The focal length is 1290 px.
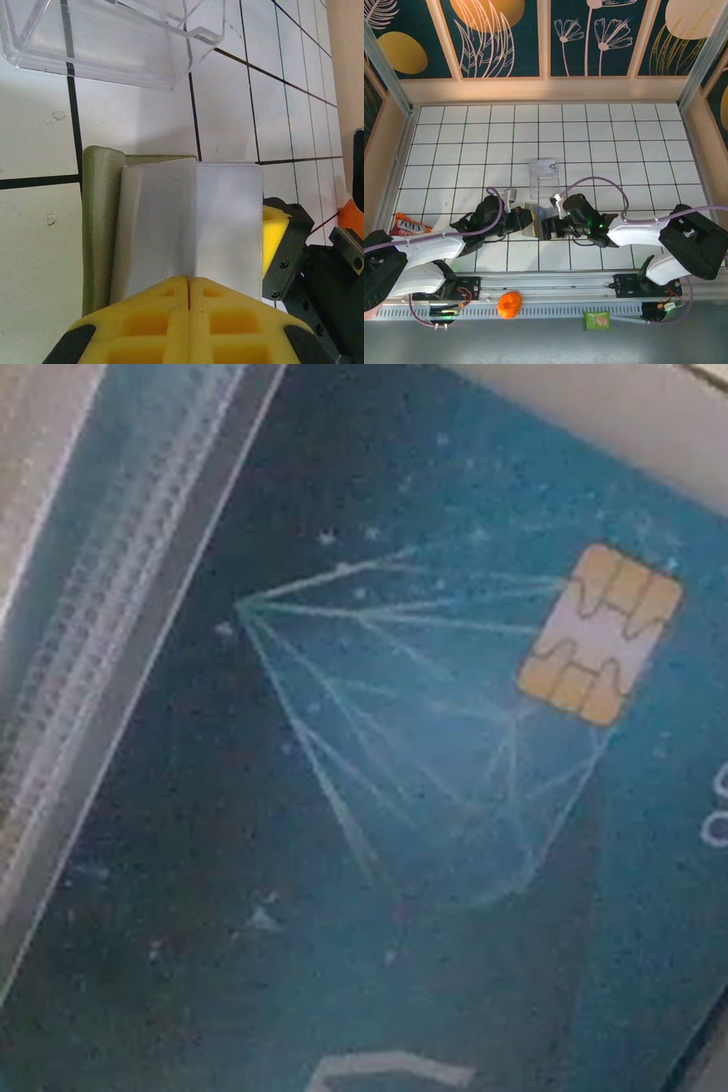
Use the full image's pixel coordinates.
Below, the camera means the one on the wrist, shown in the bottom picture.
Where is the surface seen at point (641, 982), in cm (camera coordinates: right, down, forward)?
(2.2, 2.0, 10.3)

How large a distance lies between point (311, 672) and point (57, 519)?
0.018 metres

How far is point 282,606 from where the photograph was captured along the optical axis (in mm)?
79

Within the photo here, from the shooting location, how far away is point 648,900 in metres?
0.100

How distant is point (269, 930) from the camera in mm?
87

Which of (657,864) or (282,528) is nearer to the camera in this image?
(282,528)

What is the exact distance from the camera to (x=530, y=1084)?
0.337 ft

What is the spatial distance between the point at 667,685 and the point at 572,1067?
3.3 centimetres

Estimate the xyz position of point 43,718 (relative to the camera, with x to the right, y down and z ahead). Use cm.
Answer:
(-2.0, -0.1, 7.8)

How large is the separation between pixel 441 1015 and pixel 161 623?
0.125ft

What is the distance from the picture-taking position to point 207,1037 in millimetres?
88

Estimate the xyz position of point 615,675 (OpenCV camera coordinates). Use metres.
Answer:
(0.017, -0.003, 0.090)

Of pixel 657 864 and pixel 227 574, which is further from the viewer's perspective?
pixel 657 864

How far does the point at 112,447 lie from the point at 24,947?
3.2cm

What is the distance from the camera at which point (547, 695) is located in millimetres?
88

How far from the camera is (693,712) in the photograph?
94 millimetres

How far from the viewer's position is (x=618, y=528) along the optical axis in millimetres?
85

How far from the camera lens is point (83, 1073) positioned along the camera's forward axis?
8.5 centimetres

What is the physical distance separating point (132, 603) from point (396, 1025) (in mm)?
38
